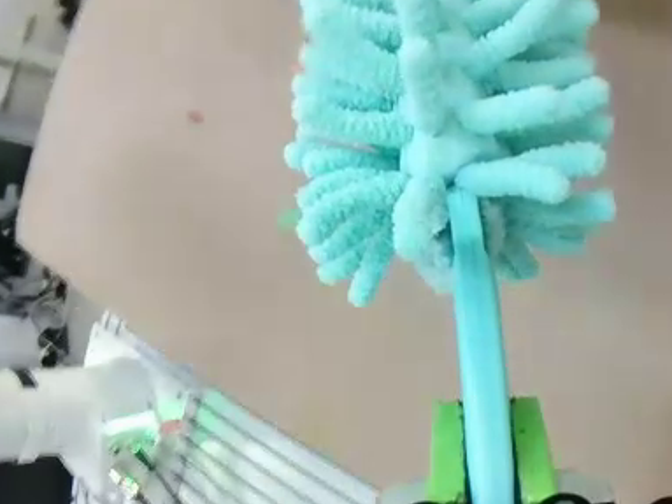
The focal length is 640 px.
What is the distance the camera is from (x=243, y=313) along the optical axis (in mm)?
573

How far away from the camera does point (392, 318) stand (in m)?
0.483

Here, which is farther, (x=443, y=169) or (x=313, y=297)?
(x=313, y=297)

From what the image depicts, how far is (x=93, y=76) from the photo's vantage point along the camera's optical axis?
76.0 centimetres

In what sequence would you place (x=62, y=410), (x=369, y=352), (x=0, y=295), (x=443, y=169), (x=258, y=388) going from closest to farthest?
(x=443, y=169) → (x=369, y=352) → (x=258, y=388) → (x=62, y=410) → (x=0, y=295)

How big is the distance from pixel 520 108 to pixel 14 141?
2.140 m

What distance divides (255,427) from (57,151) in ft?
1.450

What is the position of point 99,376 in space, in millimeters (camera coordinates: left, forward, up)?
(311, 785, -159)

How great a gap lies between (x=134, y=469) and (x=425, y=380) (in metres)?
0.495

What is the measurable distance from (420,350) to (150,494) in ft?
1.678

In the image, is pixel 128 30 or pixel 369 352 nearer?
pixel 369 352

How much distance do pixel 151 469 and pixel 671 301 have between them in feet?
2.201

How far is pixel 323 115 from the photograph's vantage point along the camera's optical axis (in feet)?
0.516

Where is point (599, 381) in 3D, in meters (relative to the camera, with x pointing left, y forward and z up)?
(-0.172, 0.389, -0.085)

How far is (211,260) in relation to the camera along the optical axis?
1.978 ft

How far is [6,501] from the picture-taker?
6.148ft

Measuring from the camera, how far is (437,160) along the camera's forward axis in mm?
143

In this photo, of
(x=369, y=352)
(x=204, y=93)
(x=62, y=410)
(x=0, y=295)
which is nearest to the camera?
(x=369, y=352)

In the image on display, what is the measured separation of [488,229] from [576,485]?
0.211 ft

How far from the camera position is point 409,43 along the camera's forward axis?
5.47 inches

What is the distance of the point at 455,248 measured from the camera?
14.3 centimetres

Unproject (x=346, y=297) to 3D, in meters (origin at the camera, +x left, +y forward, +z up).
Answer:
(-0.008, 0.510, -0.036)
